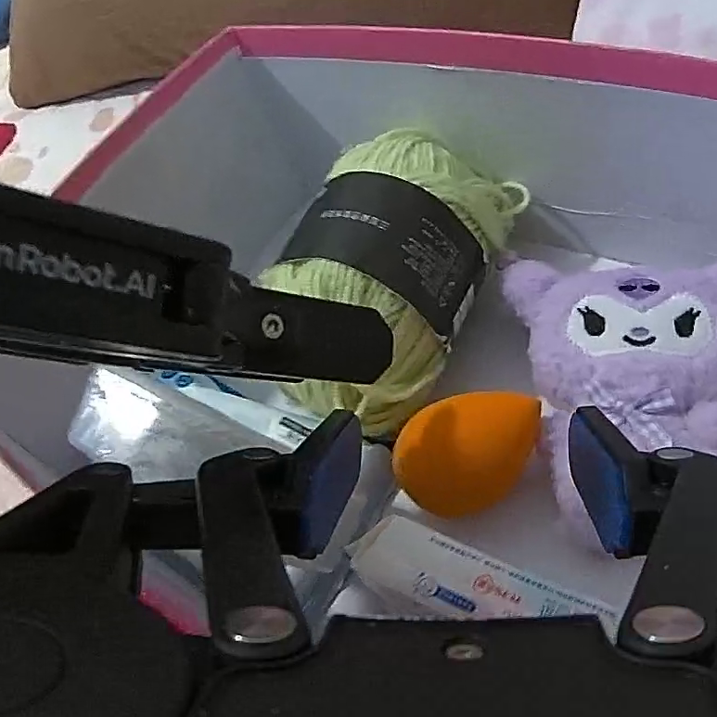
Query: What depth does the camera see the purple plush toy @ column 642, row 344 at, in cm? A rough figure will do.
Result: 22 cm, roughly.
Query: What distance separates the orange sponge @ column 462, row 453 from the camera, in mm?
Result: The camera is 214 mm from the orange sponge @ column 462, row 453.
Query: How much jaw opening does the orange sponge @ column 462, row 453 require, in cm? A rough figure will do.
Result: About 4 cm, judging by the image.
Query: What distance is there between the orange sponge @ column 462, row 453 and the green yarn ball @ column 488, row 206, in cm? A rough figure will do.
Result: About 10 cm.
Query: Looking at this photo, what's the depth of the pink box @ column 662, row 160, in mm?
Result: Around 239 mm.
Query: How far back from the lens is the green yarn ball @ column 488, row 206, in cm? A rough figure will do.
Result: Approximately 27 cm.
